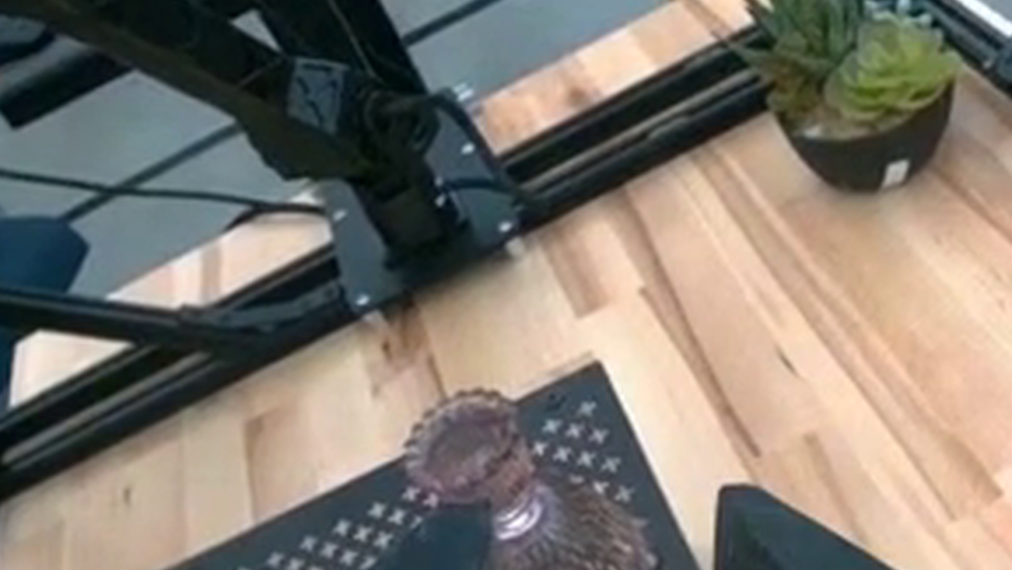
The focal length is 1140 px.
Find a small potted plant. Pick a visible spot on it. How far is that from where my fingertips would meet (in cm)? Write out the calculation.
Where the fingertips would meet: at (615, 535), depth ~ 10.9 cm
Small potted plant: at (852, 61), depth ~ 64.1 cm
Ahead = object depth - fingertip depth = 64.1 - 10.9 = 53.2 cm
Right of the fingertips ~ 18.6 cm
Down from the fingertips ~ -17.8 cm
Distance = sqrt(ahead**2 + right**2 + down**2) = sqrt(53.2**2 + 18.6**2 + (-17.8)**2) = 59.1 cm
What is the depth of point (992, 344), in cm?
57.4
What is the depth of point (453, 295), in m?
0.77
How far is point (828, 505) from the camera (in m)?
0.55
